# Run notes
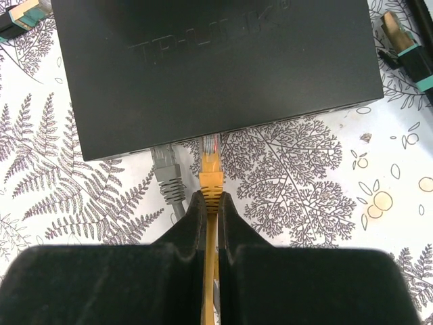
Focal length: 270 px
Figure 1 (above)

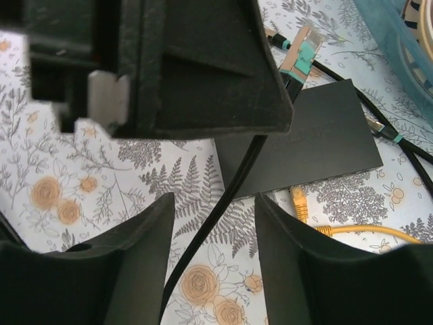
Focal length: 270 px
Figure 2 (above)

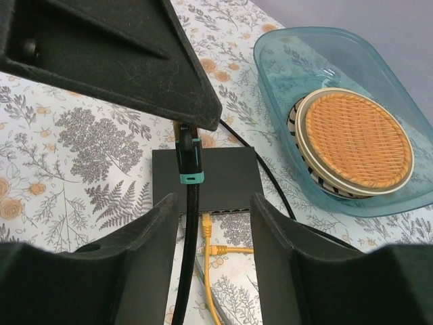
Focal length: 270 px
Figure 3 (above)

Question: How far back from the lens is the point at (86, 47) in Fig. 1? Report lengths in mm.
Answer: 146 millimetres

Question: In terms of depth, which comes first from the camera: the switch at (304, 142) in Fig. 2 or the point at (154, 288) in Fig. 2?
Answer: the point at (154, 288) in Fig. 2

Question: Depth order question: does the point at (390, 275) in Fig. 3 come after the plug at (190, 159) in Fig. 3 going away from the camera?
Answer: nope

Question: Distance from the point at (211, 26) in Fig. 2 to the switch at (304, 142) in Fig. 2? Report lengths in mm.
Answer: 211 millimetres

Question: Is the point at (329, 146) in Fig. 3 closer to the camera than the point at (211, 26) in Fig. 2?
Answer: nope

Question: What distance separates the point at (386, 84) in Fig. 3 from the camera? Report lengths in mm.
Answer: 498 millimetres

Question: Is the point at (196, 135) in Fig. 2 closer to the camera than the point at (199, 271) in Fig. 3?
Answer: yep

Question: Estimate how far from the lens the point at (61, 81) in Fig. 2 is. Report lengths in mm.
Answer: 52 millimetres

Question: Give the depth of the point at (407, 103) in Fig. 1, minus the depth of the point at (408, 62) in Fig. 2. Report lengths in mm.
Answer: -122 millimetres

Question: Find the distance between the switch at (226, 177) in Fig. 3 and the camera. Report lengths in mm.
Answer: 391 millimetres

